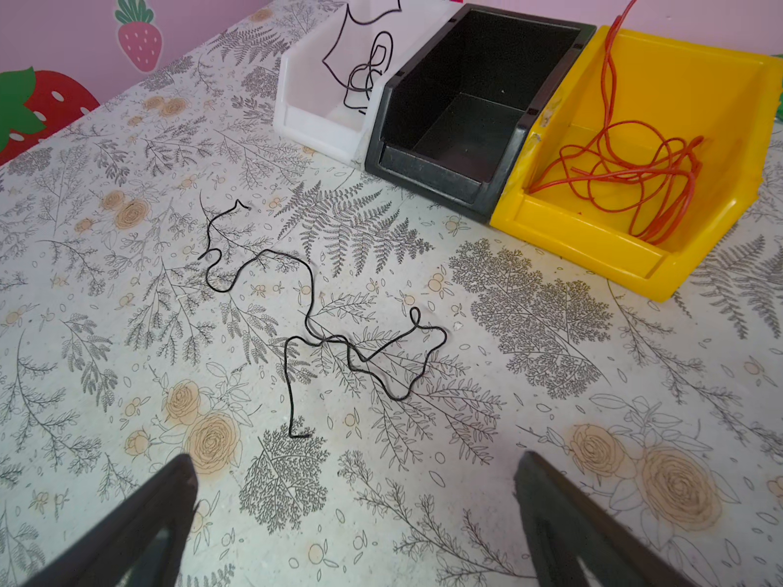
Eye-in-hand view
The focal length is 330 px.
Which half of the picture (right or left) would you mask so that the part of the yellow bin near <696, 90> stays visible? Left.
With the camera turning leftward, would whatever is at the centre of the current view leave the shot later or earlier than the yellow bin near <696, 90>? Later.
